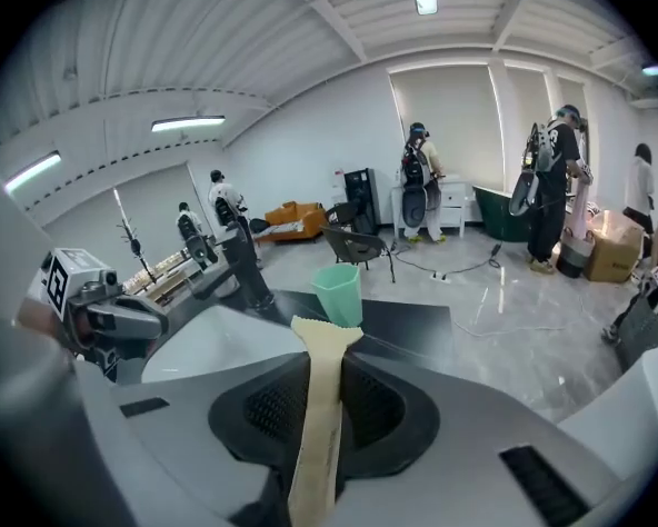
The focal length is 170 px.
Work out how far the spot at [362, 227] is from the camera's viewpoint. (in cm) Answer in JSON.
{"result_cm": 266.2}
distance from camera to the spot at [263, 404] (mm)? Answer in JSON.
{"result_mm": 65}
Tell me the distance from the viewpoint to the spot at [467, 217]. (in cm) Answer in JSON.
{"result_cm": 207.7}
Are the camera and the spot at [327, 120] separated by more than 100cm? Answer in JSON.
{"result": true}
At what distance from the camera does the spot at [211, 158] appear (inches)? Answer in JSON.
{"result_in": 127.6}
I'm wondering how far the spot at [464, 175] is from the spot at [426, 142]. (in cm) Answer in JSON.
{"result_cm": 104.4}
